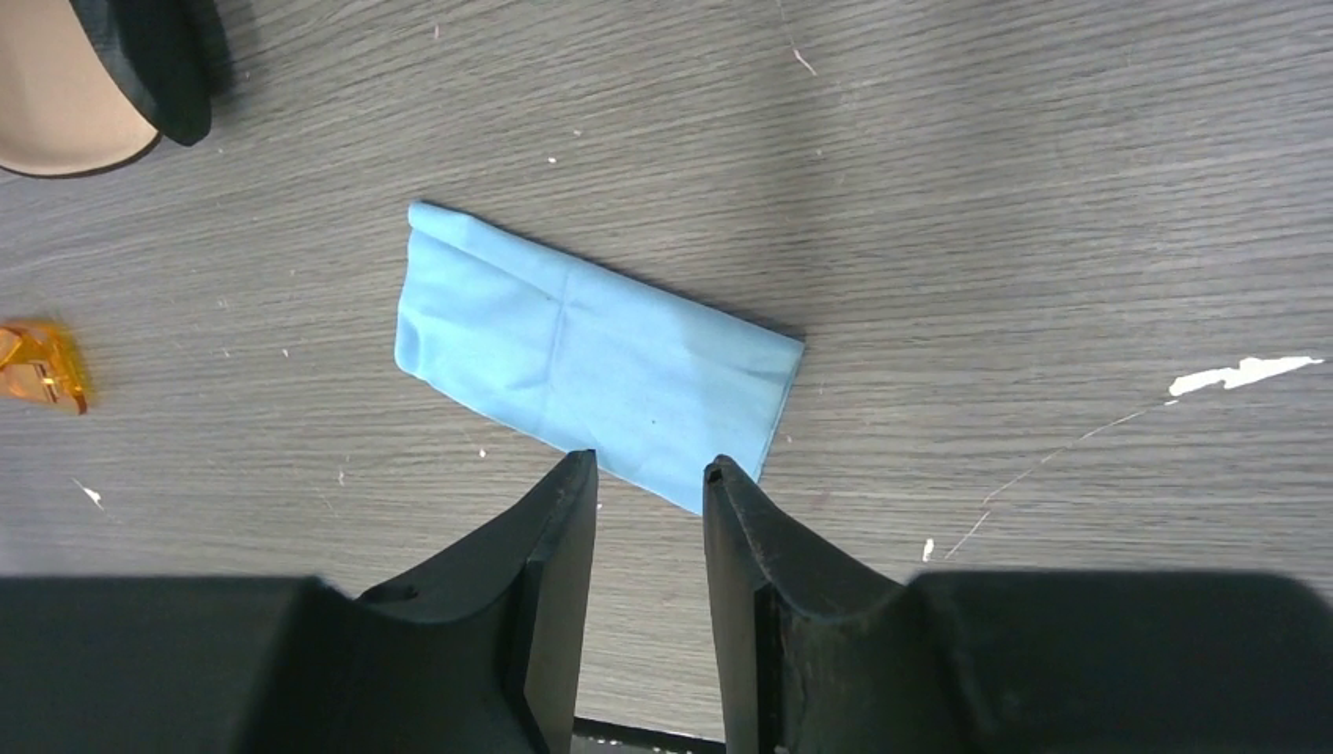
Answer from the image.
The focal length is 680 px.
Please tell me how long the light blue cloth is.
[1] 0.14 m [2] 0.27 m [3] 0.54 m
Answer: 1
